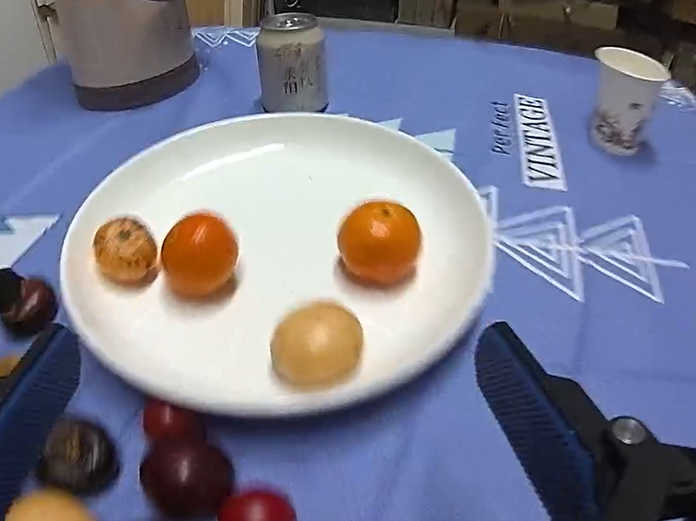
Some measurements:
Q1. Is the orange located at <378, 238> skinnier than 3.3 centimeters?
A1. No.

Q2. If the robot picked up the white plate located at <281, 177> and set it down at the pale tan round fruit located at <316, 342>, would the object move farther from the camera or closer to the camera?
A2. Closer.

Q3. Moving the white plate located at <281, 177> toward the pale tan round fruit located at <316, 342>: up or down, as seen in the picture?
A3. Down.

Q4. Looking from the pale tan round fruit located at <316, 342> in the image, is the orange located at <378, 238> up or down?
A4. Up.

